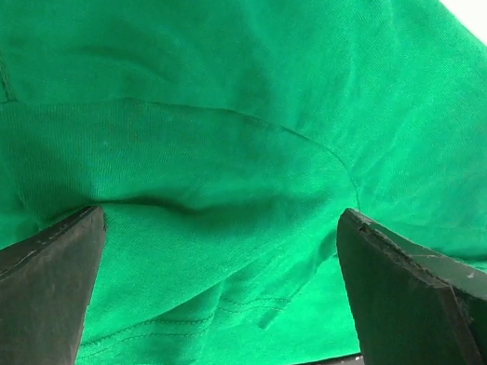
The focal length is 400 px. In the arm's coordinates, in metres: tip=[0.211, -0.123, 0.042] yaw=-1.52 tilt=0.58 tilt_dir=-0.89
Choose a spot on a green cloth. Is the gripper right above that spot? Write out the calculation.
Green cloth: pixel (230, 89)
Going straight down, the gripper lands at: (199, 199)
Error right in the image ≈ 0.013 m
Error up in the image ≈ 0.042 m
Image right, in the arm's axes = (cos(yaw), sin(yaw)) = (cos(-1.52), sin(-1.52)) = (0.051, -0.999)
Image up, in the arm's axes = (-sin(yaw), cos(yaw)) = (0.999, 0.051)
Move = error right * image right + error up * image up = 0.013 * (0.051, -0.999) + 0.042 * (0.999, 0.051) = (0.043, -0.011) m
New position = tip + move = (0.211, -0.123) + (0.043, -0.011) = (0.254, -0.134) m
Length of the move = sqrt(0.043^2 + (-0.011)^2) = 0.044 m
Lined up (within 0.02 m)? 0.044 >= 0.02, so no
